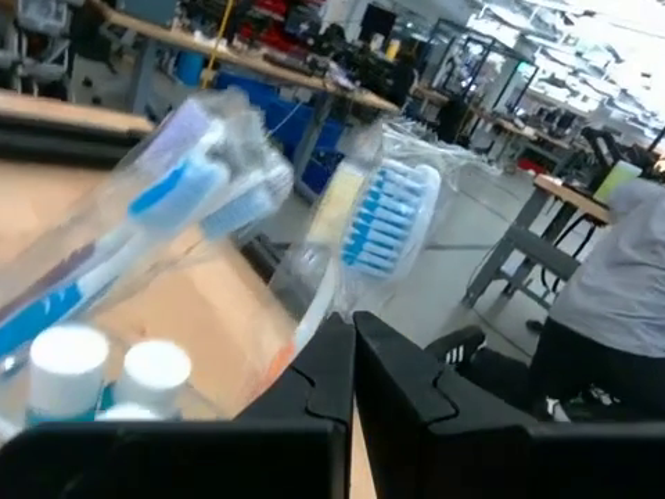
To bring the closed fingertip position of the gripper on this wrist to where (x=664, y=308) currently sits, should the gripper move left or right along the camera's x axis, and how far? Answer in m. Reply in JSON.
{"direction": "right", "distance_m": 1.060}

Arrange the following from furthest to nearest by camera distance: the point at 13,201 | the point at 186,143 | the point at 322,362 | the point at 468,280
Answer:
the point at 468,280, the point at 13,201, the point at 186,143, the point at 322,362

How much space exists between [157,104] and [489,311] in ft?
8.80

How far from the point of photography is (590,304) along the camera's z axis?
1.64 m

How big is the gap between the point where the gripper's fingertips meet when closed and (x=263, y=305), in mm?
265

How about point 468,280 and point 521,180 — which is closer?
point 468,280

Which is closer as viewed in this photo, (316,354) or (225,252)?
(316,354)

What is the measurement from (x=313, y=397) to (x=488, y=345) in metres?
2.49

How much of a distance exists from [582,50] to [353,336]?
5.46m

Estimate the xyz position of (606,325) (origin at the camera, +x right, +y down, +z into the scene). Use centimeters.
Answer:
(94.7, 26.3, 159.7)

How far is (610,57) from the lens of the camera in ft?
14.51

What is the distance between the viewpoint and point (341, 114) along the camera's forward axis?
315.6 cm

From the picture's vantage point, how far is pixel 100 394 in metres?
0.14

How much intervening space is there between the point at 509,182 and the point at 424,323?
3.54 m

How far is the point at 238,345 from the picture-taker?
31.3 cm

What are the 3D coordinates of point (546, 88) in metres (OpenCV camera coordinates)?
(2.224, -1.683, 4.779)

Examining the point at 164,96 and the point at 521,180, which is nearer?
the point at 164,96

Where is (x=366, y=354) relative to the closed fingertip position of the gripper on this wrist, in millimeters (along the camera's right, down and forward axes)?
(2, 1, -24)

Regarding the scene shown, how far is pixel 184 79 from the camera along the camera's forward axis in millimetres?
4033

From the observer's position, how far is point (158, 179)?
0.13 m

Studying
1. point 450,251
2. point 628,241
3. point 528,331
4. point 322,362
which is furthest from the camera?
point 450,251

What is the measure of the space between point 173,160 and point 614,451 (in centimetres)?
12.9

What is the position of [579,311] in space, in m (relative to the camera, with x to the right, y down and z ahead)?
(0.900, 0.226, 1.676)

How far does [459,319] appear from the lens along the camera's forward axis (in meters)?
2.50

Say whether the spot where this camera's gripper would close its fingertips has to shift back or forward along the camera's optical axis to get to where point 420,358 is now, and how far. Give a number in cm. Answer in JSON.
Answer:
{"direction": "back", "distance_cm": 3.1}

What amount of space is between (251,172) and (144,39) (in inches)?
94.28

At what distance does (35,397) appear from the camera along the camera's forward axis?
131mm
